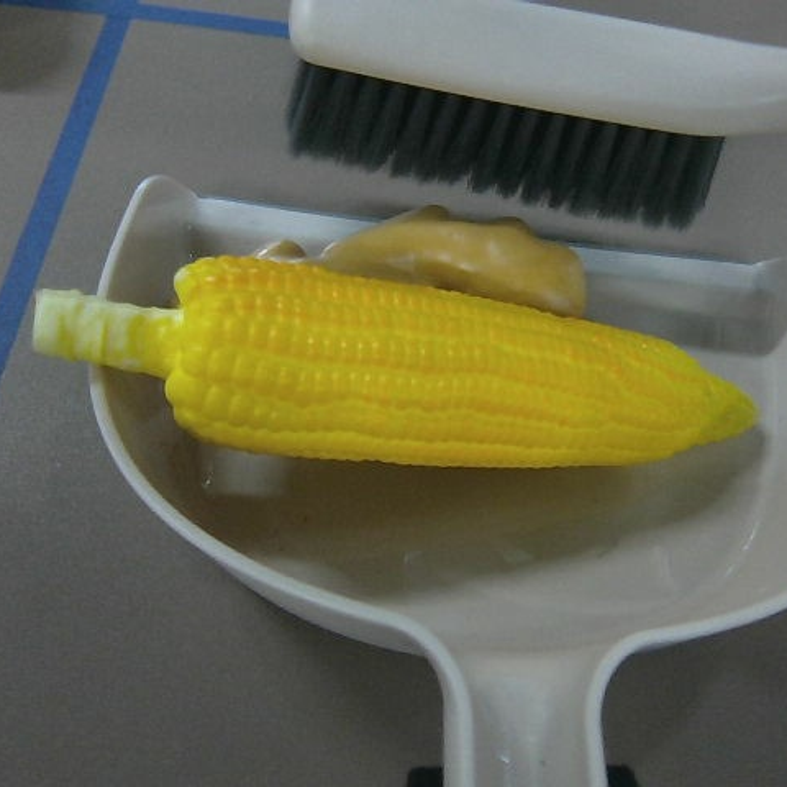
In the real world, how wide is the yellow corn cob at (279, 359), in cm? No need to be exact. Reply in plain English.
The width of the yellow corn cob at (279, 359) is 5 cm.
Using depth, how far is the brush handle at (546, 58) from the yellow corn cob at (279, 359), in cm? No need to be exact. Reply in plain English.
The brush handle at (546, 58) and the yellow corn cob at (279, 359) are 11 cm apart.
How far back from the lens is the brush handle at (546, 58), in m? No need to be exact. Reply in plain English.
The camera sees the brush handle at (546, 58) at a depth of 0.20 m.
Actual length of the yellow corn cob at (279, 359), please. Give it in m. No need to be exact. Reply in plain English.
End to end, the yellow corn cob at (279, 359) spans about 0.21 m.
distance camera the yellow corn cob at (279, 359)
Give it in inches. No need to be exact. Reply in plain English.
From the viewpoint of this photo, the yellow corn cob at (279, 359) is 7 in away.
